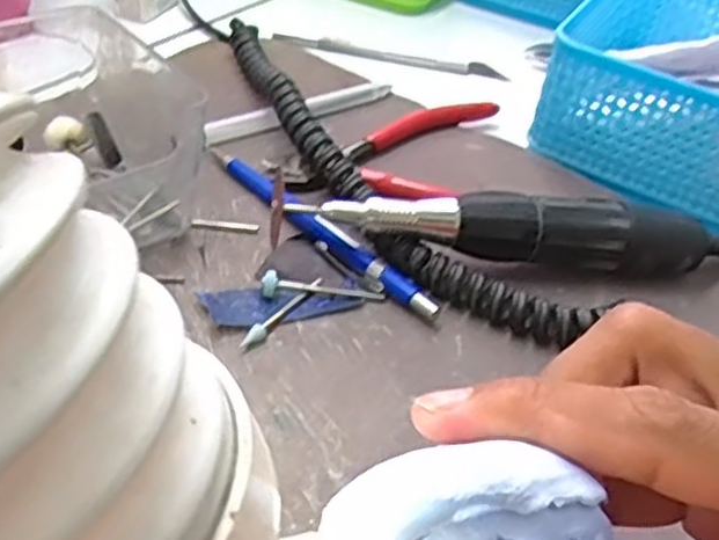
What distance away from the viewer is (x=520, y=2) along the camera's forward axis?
534 mm

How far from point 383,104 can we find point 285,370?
198mm

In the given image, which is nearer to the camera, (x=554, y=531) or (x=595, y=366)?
(x=554, y=531)

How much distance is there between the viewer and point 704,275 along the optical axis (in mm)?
348

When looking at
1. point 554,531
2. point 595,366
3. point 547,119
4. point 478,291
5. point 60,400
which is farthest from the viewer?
point 547,119

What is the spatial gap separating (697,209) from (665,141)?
1.37 inches

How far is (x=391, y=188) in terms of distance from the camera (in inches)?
14.20

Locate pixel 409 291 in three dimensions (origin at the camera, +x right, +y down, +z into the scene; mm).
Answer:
(19, 8, 314)

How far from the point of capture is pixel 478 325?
0.32m

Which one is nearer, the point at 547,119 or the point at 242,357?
the point at 242,357

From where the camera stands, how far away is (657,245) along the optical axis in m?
0.33

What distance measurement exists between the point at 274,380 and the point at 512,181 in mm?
165

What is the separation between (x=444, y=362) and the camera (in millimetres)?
298

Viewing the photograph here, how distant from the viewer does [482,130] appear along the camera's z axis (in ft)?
1.40

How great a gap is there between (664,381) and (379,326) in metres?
0.14

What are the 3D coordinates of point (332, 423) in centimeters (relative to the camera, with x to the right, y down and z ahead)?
(-0.9, 5.0, 27.1)

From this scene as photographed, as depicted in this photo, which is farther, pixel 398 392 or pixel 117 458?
pixel 398 392

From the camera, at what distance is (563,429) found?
15.3 cm

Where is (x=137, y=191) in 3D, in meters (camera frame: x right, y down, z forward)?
(-0.090, -0.032, 0.331)

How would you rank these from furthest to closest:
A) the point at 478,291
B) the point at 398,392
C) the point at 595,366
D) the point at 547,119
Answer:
the point at 547,119, the point at 478,291, the point at 398,392, the point at 595,366

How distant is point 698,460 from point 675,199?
25.7 centimetres

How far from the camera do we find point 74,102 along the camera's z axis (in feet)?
1.18
